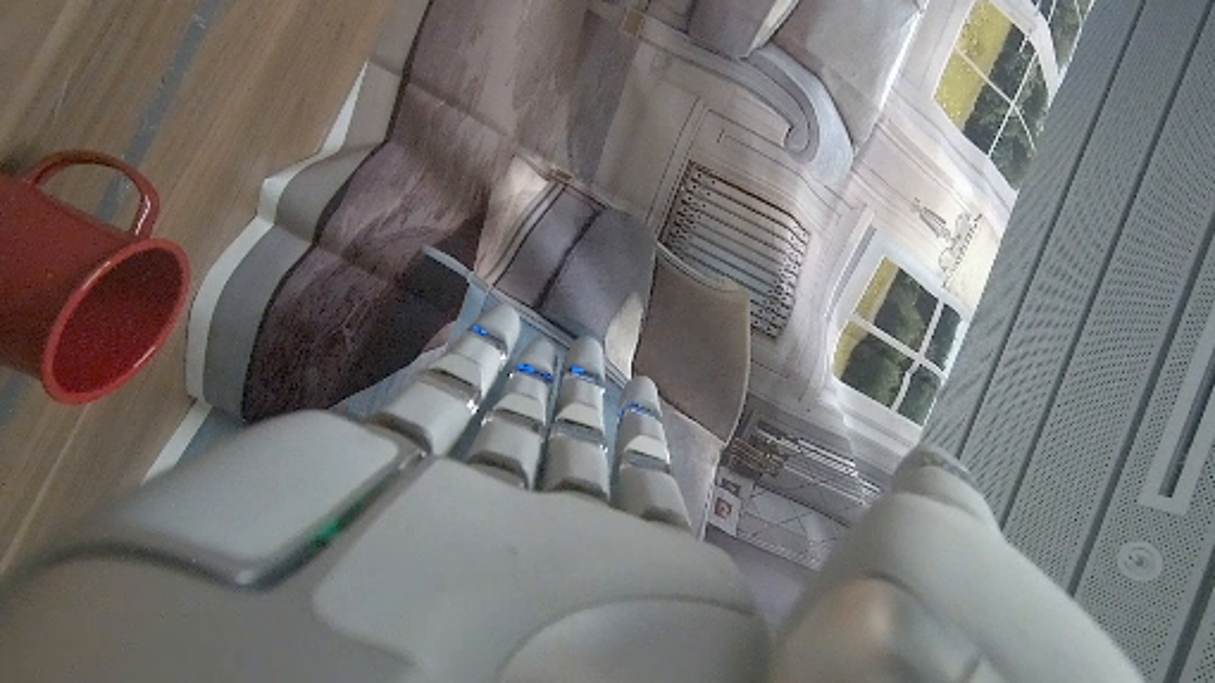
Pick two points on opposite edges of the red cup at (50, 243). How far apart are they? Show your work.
Real span ≈ 11.8 cm
Opposite edges: (50, 158), (50, 393)
Span in pixels = 393 - 158 = 235 px
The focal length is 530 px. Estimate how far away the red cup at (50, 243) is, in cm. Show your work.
Distance from the camera = focal length · real span / span in pixels = 530 · 11.8 / 235 = 26.6 cm
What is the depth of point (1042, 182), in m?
1.635
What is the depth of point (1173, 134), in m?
1.363
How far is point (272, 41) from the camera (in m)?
0.432
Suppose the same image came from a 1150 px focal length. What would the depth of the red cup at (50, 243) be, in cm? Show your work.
Distance from the camera = focal length · real span / span in pixels = 1150 · 11.8 / 235 = 57.7 cm
